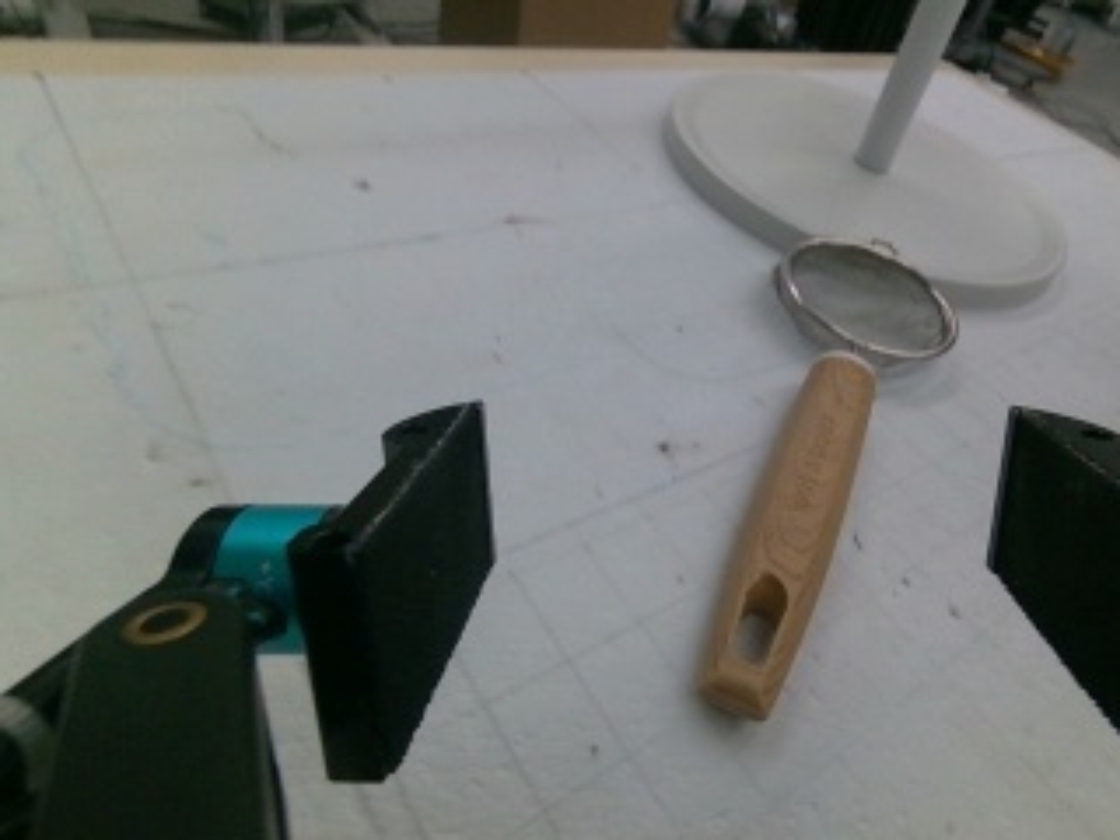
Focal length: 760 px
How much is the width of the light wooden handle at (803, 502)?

2.3cm.

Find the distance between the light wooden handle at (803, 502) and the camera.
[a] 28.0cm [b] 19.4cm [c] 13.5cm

b

